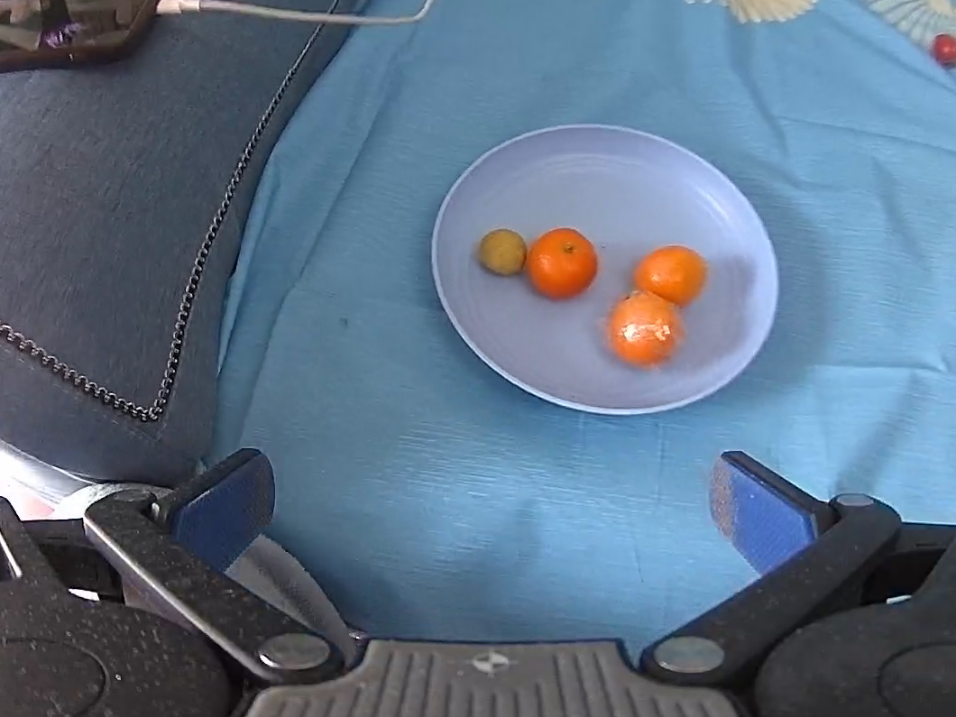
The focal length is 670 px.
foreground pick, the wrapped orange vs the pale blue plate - The wrapped orange
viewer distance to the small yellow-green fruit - 37.4 centimeters
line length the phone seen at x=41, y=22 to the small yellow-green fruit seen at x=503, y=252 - 28.9 centimeters
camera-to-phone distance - 27.2 centimeters
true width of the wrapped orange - 3.8 centimeters
